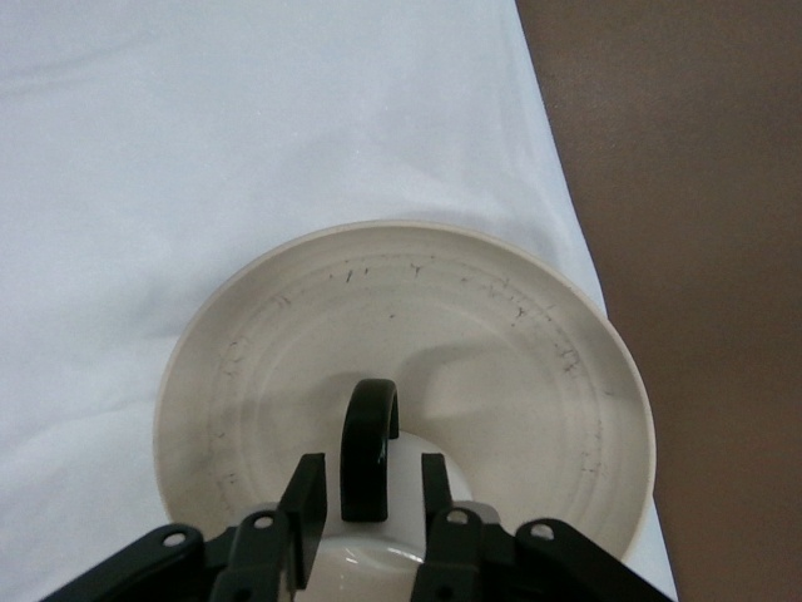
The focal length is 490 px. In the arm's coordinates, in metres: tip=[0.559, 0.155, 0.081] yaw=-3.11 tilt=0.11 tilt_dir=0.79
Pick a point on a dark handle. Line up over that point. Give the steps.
Dark handle: pixel (369, 445)
Spot straight below the gripper: (372, 478)
Gap right in the image ~ -0.002 m
Gap up in the image ~ 0.009 m
Image right, in the arm's axes = (cos(yaw), sin(yaw)) = (cos(-3.11), sin(-3.11)) = (-1.000, -0.032)
Image up, in the arm's axes = (-sin(yaw), cos(yaw)) = (0.032, -1.000)
Move = gap right * image right + gap up * image up = -0.002 * (-1.000, -0.032) + 0.009 * (0.032, -1.000) = (0.002, -0.009) m
New position = tip + move = (0.559, 0.155) + (0.002, -0.009) = (0.561, 0.146) m
Distance to move = sqrt(0.002**2 + (-0.009)**2) = 0.009 m
Lined up before the move (within 0.02 m)? 0.009 < 0.02, so yes
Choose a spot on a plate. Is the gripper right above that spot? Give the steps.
Plate: pixel (500, 340)
Spot straight below the gripper: (372, 478)
Gap right in the image ~ 0.052 m
Gap up in the image ~ 0.028 m
Image right, in the arm's axes = (cos(yaw), sin(yaw)) = (cos(-3.11), sin(-3.11)) = (-1.000, -0.032)
Image up, in the arm's axes = (-sin(yaw), cos(yaw)) = (0.032, -1.000)
Move = gap right * image right + gap up * image up = 0.052 * (-1.000, -0.032) + 0.028 * (0.032, -1.000) = (-0.051, -0.030) m
New position = tip + move = (0.559, 0.155) + (-0.051, -0.030) = (0.508, 0.125) m
Distance to move = sqrt((-0.051)**2 + (-0.030)**2) = 0.059 m
Lined up (within 0.02 m)? 0.059 >= 0.02, so no
